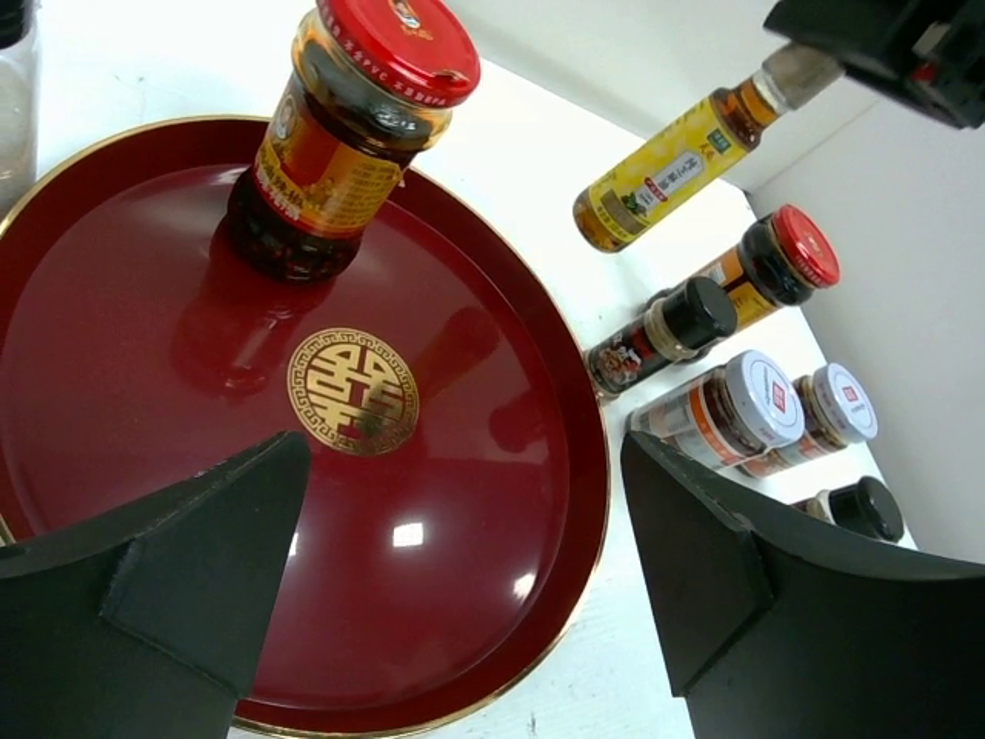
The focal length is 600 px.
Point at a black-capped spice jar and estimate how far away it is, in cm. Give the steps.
Position in the image: (693, 316)
Opposite edges: (645, 312), (674, 362)
Size in pixels = sqrt((674 - 645)^2 + (362 - 312)^2) = 58 px
Actual size ≈ 3.5 cm
Distance = focal length * actual size / size in pixels = 600 * 3.5 / 58 = 36.2 cm
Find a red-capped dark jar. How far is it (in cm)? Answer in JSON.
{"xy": [385, 70], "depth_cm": 20.3}
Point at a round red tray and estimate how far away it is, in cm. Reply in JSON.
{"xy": [428, 373], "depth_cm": 33.0}
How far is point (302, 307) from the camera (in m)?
0.30
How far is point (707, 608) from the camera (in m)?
0.10
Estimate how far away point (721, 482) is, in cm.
10.6
